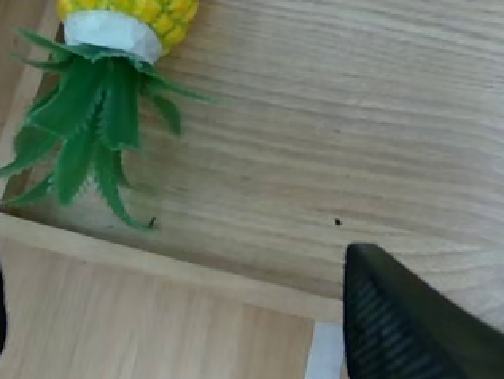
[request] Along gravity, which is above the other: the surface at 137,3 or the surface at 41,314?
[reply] The surface at 137,3 is higher.
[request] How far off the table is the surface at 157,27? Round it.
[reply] It's 0.05 m up.
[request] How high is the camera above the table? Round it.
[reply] It's 0.24 m up.
